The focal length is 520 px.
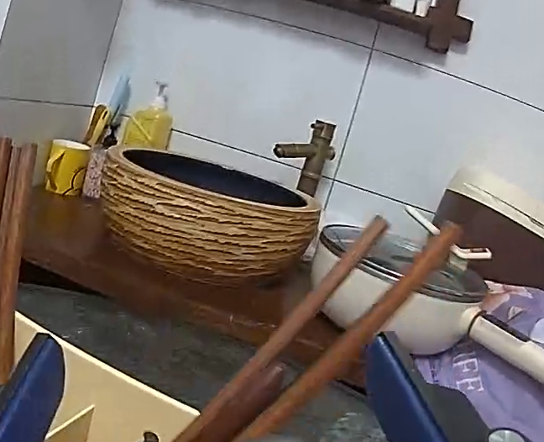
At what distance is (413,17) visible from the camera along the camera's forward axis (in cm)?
96.5

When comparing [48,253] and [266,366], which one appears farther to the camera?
[48,253]

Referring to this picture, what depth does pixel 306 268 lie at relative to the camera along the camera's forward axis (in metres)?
1.019

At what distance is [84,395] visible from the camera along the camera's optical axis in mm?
209

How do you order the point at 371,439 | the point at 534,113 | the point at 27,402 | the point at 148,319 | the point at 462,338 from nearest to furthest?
the point at 27,402
the point at 371,439
the point at 148,319
the point at 462,338
the point at 534,113

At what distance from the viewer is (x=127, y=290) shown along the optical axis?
70.5cm

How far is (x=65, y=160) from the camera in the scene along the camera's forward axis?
1004 mm

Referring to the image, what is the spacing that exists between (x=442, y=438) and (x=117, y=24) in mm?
1227

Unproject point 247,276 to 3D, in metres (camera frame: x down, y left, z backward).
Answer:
(0.085, 0.038, -0.797)

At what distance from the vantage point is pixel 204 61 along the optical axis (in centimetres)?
112.0

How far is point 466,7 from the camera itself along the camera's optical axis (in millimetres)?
1022

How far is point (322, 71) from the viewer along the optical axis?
108.9 cm

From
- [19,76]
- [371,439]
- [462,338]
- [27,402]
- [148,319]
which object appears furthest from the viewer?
[19,76]

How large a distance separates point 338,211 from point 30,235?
0.651 metres

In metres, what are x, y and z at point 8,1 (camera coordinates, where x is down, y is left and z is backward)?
(-0.377, 0.442, -0.743)

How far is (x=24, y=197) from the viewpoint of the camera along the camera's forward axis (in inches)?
8.85

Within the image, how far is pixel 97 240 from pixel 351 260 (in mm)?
695

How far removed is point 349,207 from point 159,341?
0.652 meters

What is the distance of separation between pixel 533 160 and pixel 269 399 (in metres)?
1.073

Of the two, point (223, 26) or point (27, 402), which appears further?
point (223, 26)

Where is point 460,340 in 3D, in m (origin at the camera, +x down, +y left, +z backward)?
(0.175, -0.280, -0.713)

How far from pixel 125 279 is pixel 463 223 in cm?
58.1

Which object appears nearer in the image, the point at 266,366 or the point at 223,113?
the point at 266,366
